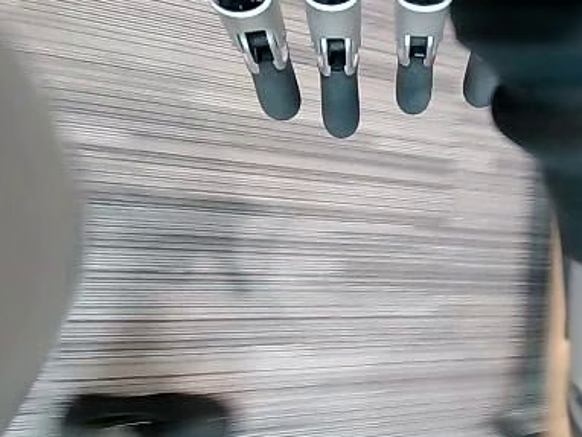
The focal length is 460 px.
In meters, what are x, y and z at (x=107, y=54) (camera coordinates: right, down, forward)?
(-0.189, -0.174, 0.511)

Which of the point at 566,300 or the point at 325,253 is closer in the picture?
the point at 566,300

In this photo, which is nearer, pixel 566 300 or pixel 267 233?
pixel 566 300

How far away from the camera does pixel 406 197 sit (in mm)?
603

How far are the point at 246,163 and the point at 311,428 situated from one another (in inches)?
13.13

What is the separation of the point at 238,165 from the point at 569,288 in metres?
0.50

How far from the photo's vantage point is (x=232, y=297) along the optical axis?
1.837 ft

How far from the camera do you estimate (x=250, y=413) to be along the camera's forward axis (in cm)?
56.9

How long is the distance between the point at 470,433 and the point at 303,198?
40.7 centimetres

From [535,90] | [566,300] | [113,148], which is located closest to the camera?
[535,90]

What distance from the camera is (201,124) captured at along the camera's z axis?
0.54 m

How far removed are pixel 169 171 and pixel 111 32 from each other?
0.15m

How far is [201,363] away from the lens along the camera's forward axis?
1.819ft

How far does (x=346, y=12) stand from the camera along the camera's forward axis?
125 mm

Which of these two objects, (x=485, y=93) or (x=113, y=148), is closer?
(x=485, y=93)

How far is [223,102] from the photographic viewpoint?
54.3 cm

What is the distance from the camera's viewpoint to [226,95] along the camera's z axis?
1.784ft

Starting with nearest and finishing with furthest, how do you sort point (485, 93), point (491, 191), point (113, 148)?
point (485, 93) → point (113, 148) → point (491, 191)

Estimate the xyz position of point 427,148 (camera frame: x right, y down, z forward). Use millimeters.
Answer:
(188, -97, 606)

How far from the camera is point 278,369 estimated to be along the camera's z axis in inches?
22.65

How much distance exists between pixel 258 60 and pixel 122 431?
49.9 cm

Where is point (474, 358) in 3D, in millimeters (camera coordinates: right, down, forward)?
(261, 199, 634)

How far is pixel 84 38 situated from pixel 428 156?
1.392ft
